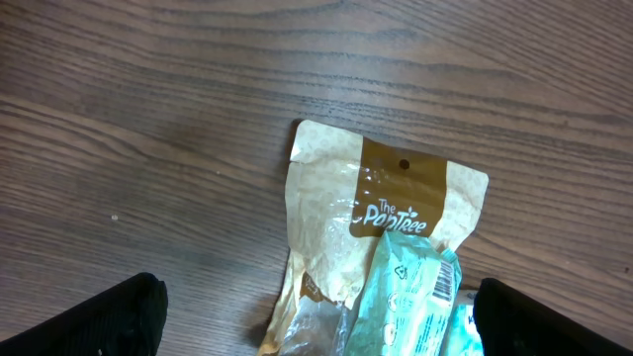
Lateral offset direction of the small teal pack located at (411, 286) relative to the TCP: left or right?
For the small teal pack located at (411, 286), it's right.
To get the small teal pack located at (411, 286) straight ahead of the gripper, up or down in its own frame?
In the tool frame, pointing straight at the small teal pack located at (411, 286) requires the gripper to move down.
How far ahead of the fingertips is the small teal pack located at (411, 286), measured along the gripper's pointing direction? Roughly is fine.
3 inches ahead.
